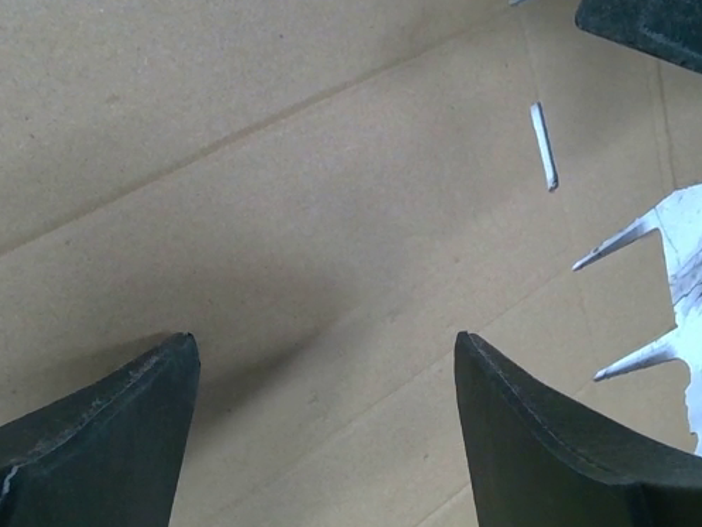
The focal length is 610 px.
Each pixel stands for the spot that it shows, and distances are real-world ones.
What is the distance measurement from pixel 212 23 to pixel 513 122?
0.096 metres

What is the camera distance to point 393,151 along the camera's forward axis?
17.1cm

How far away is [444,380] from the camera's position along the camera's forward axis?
19.8 centimetres

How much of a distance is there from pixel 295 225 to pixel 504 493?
0.087 meters

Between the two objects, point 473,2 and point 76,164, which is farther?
point 473,2

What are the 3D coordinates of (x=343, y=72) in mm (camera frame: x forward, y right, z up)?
(158, -2, 49)

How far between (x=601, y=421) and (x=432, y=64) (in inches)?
4.47

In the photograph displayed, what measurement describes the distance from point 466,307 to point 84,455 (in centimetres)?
13.4

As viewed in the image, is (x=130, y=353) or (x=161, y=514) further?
(x=130, y=353)

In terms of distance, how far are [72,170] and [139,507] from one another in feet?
0.237

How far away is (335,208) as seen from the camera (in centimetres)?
16.5

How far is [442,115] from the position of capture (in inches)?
6.91

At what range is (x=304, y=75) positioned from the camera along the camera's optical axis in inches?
6.04

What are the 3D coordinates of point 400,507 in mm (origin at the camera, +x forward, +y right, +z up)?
(201, 16, -81)

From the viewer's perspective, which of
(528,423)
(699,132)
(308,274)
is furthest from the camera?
(699,132)

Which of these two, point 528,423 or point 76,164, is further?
point 76,164

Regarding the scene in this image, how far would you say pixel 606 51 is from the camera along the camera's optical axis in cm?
20.2

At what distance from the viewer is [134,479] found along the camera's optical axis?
0.104 m

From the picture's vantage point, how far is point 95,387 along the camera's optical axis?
10.6 cm

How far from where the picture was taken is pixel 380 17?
16.0 centimetres

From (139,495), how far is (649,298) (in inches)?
8.18

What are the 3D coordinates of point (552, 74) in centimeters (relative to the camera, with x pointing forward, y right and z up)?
(19.2, 6.4, 6.0)

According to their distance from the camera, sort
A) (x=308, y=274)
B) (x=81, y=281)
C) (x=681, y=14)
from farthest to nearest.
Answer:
1. (x=308, y=274)
2. (x=81, y=281)
3. (x=681, y=14)
